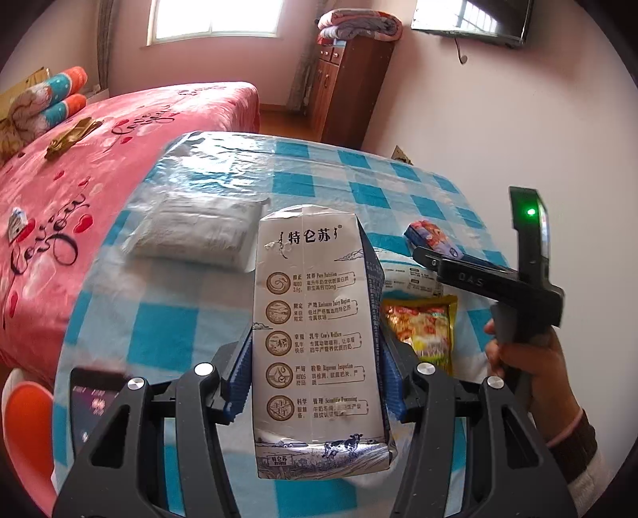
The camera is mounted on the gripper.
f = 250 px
1. Of the two, pixel (365, 342) and pixel (249, 58), which one is farther back?
pixel (249, 58)
2. Give the depth of pixel (314, 401) relative to the camera. Use inches.
3 inches
3. For the log: distance between pixel (217, 68) and pixel (314, 401) in inches?
111 inches
4. Estimate, in the real 3D scene, the distance from pixel (180, 94) to pixel (249, 58). Use inches.
53 inches
